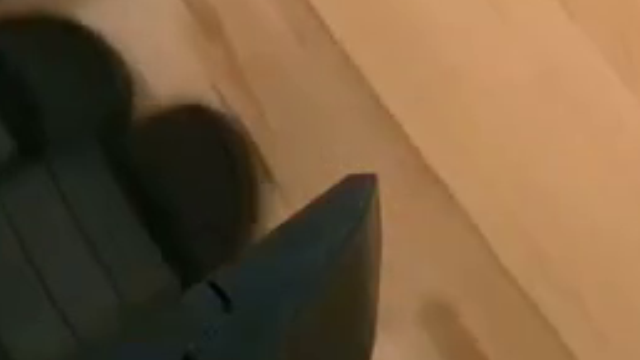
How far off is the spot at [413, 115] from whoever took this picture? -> 29.2 cm
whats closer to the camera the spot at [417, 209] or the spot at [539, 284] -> the spot at [539, 284]
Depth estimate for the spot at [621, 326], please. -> 25.3 cm
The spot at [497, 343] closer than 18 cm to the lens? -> no
